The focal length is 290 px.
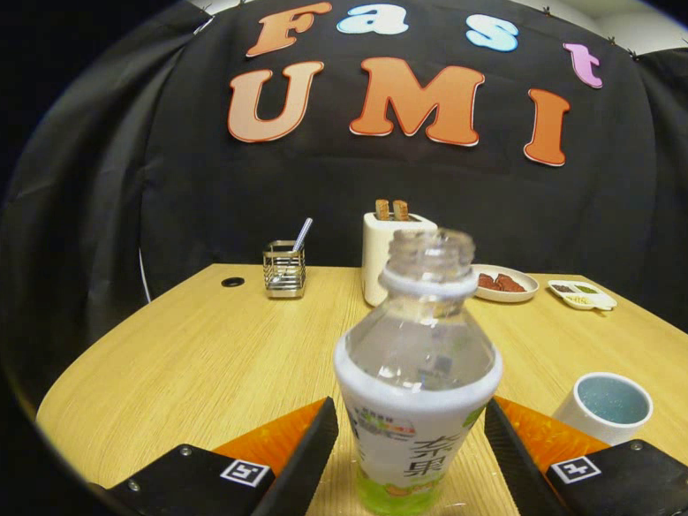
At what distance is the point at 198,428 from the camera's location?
0.704ft

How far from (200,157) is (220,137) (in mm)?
84

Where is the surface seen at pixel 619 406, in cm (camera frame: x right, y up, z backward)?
(22.6, -14.4, -12.7)

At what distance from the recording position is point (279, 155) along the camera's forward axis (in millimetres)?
701

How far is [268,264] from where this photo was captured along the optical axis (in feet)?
1.64

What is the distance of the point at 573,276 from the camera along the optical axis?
66.6 centimetres

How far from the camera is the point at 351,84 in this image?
636 mm

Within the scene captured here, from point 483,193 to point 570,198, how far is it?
30.1 cm

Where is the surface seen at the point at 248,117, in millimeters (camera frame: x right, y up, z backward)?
(-285, 440, -679)

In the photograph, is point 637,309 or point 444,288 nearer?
point 444,288

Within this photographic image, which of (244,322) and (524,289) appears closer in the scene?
(244,322)

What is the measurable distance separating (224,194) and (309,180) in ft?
0.81

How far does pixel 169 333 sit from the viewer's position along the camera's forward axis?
14.15 inches

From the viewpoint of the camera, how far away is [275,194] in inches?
28.75

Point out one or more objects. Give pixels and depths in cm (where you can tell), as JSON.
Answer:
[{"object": "white cup", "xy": [605, 408], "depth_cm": 14.1}, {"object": "wooden table", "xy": [192, 371], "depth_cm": 29.2}, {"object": "white toaster", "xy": [375, 250], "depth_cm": 43.4}, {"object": "small dish", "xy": [581, 294], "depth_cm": 49.3}, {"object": "metal holder", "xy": [284, 269], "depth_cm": 49.8}, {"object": "uncapped clear bottle", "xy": [418, 371]}]

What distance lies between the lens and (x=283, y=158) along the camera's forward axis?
0.70m

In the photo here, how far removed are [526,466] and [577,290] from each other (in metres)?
0.66

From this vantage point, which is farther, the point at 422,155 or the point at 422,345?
the point at 422,155
